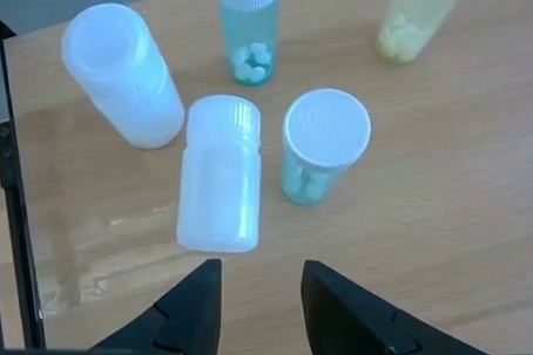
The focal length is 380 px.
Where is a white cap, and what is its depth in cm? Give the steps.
Position in the image: (114, 62)
Edge pixels: (71, 72), (150, 34)
Size in the image = sqrt((150 - 71)^2 + (72 - 34)^2) = 88 px
True size: about 3.0 cm
Distance from the camera = focal length * true size / size in the image = 380 * 3.0 / 88 = 13.0 cm
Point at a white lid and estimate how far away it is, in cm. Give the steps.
Position in the image: (325, 123)
Edge pixels: (283, 129), (370, 129)
Size in the image = 370 - 283 = 87 px
True size: about 2.6 cm
Distance from the camera = focal length * true size / size in the image = 380 * 2.6 / 87 = 11.4 cm
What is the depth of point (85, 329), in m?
0.171
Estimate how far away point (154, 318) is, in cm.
7.1
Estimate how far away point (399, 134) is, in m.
0.176
